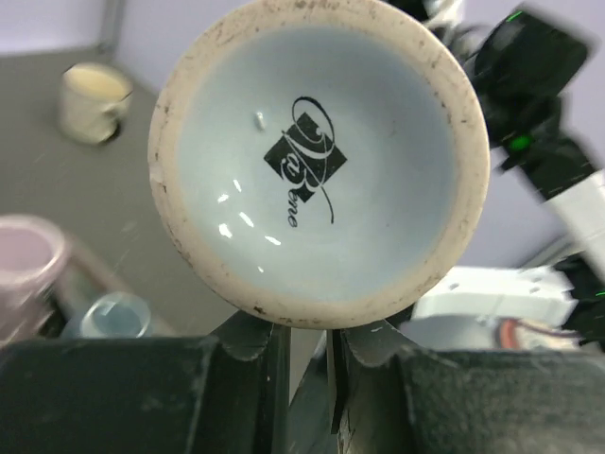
Measured from the camera, the farther of the spot at pixel (38, 143) and the spot at pixel (354, 268) is the spot at pixel (38, 143).
The range from the camera to the spot at pixel (43, 121) is 56.3cm.
The distance between the lens and the spot at pixel (233, 288) is 8.0cm.
The spot at pixel (43, 121) and the spot at pixel (38, 143) sit about 5.5cm from each other.
